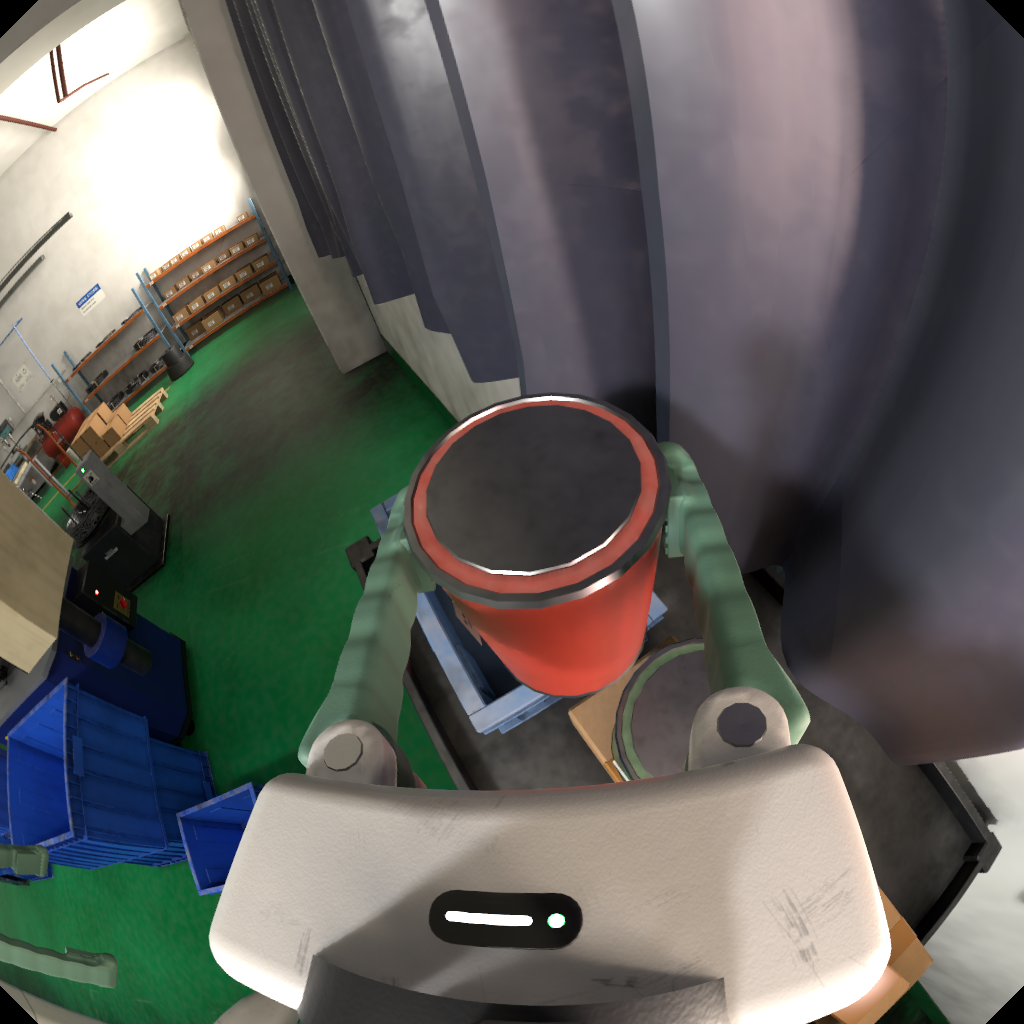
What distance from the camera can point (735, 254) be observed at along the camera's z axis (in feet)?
0.451

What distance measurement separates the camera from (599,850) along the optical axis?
0.040 meters

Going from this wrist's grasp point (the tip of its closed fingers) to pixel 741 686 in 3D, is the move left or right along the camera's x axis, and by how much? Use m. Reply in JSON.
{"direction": "right", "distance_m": 0.032}

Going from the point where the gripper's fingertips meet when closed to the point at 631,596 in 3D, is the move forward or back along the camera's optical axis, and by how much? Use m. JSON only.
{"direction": "back", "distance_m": 0.040}

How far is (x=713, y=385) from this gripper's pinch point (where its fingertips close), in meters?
0.116

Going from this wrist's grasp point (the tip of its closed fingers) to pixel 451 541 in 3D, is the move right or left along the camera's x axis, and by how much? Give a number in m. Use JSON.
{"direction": "left", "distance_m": 0.032}

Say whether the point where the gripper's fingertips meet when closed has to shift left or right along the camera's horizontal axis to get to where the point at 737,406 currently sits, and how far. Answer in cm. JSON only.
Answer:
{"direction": "right", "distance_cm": 11.2}

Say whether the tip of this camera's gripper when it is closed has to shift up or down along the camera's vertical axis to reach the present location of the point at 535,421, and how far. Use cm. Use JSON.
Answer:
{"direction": "up", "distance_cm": 2.8}

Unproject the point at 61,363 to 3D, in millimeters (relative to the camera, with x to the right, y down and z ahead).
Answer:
(-7034, -2319, 3509)

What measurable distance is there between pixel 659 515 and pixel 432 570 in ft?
0.230

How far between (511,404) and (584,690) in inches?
5.80

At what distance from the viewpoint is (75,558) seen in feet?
7.909

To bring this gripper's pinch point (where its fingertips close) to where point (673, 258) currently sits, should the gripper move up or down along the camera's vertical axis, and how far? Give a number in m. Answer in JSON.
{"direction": "up", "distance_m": 0.106}

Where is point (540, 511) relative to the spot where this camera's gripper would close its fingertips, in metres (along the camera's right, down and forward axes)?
(-0.004, 0.005, -0.048)

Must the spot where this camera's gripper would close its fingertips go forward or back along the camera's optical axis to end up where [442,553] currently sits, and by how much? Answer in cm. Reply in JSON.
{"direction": "back", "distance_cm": 4.7}

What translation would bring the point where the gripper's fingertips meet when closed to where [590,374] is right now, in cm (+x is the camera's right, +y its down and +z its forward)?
(4.8, -10.1, 13.5)

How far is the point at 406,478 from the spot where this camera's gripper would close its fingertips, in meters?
1.883

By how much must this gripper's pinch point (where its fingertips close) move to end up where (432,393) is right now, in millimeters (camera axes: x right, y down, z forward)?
(-425, -609, 1919)

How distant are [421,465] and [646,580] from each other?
92 millimetres

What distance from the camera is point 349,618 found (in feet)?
5.143
